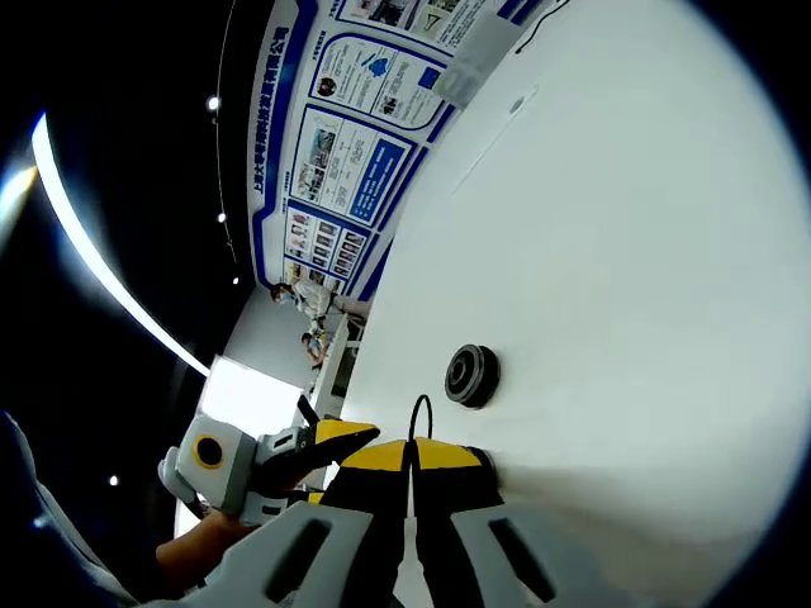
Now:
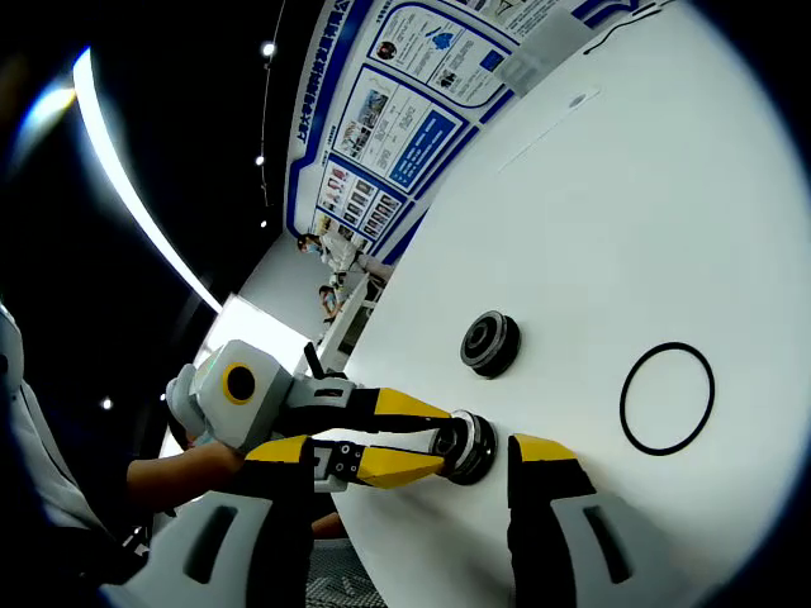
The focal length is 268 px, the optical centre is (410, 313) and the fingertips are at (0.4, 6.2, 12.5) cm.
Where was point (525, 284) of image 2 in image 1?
[495, 310]
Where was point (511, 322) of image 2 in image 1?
[487, 351]
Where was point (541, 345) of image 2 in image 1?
[519, 369]
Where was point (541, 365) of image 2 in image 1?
[522, 389]
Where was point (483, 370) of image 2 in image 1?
[469, 402]
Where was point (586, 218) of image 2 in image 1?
[542, 230]
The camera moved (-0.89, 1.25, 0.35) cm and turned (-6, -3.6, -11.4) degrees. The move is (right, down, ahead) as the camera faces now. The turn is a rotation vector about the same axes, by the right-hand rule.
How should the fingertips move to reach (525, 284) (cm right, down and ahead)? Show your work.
Same point in image 1: (495, 310)
Lens distortion: too large to triangulate
Estimated depth ≈ 19.1 cm
Right of the camera ≈ 8.8 cm
Down from the camera ≈ -2.3 cm
From the fingertips = (right, down, depth) − fingertips = (8.8, -2.3, 19.1) − (0.4, 6.2, 12.5) = (8.4, -8.5, 6.6) cm
Between the fingers? no
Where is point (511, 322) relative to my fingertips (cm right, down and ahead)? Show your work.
Same point in image 1: (487, 351)
Lens distortion: too large to triangulate
Estimated depth ≈ 16.4 cm
Right of the camera ≈ 6.5 cm
Down from the camera ≈ 0.5 cm
From the fingertips = (right, down, depth) − fingertips = (6.5, 0.5, 16.4) − (0.4, 6.2, 12.5) = (6.1, -5.7, 3.9) cm
Between the fingers? no
